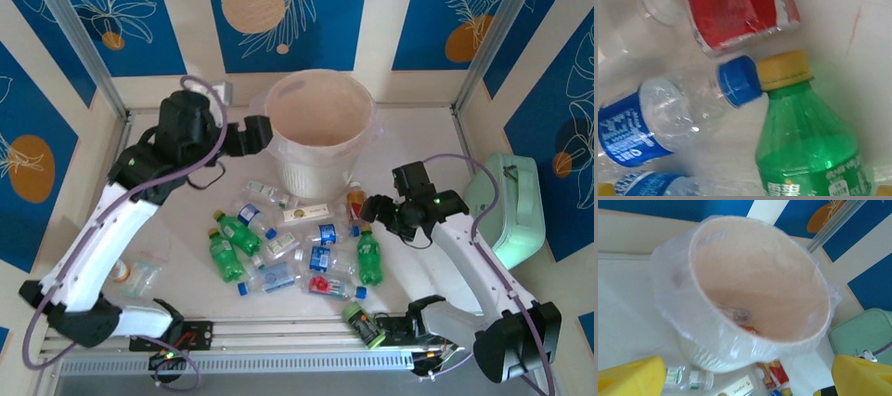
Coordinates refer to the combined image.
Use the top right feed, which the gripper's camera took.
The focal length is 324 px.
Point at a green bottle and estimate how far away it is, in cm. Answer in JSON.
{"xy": [813, 176], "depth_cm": 16.4}
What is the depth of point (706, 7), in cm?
17.1
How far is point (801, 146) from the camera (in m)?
0.172
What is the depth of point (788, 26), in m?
0.179
